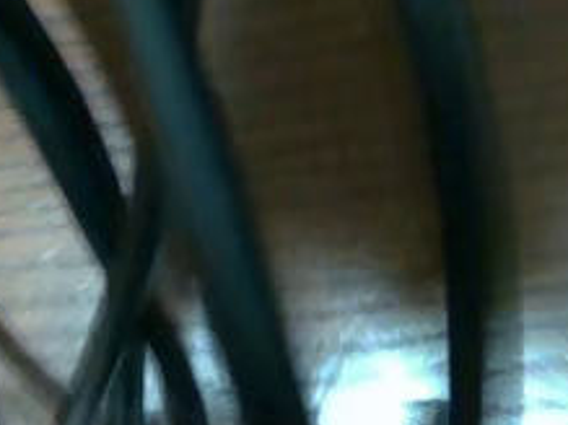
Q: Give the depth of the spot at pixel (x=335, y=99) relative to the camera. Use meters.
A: 0.112 m.
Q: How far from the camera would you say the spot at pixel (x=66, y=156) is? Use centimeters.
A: 11.4 cm.
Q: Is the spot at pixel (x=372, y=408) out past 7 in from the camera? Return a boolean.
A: False
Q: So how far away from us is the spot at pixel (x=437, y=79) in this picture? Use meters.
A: 0.109 m.
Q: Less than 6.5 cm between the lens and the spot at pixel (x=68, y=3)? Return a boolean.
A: False
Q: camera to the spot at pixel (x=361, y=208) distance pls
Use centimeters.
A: 11.5 cm.
